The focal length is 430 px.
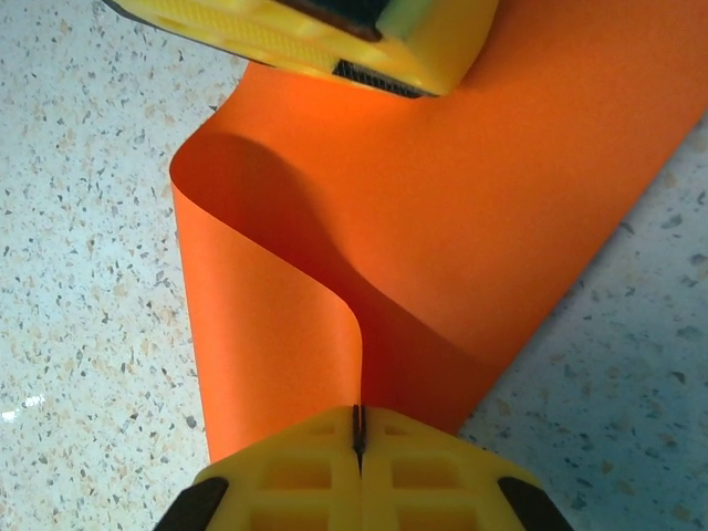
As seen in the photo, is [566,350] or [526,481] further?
[566,350]

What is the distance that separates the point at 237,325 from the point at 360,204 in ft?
0.143

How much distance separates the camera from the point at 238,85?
0.118 metres

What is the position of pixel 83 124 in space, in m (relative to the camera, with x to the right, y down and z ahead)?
(-0.092, -0.049, 0.145)

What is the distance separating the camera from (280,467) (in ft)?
0.230

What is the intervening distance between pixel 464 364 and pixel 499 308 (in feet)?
0.047

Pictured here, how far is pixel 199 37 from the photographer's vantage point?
8.8cm

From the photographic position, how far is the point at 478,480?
62 mm

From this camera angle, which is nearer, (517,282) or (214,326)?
(517,282)

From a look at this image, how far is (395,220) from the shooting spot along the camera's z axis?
3.86 inches

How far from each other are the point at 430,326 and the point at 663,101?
61 millimetres

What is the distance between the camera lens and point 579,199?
8.3 centimetres

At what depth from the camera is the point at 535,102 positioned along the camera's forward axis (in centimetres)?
8.6

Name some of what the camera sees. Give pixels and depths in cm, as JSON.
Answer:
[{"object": "sheet", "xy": [498, 199], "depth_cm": 8.9}]

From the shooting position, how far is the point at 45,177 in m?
0.153

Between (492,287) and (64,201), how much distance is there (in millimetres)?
144

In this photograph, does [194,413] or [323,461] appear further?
[194,413]

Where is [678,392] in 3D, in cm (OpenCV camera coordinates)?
(6.0, 2.3, 7.9)
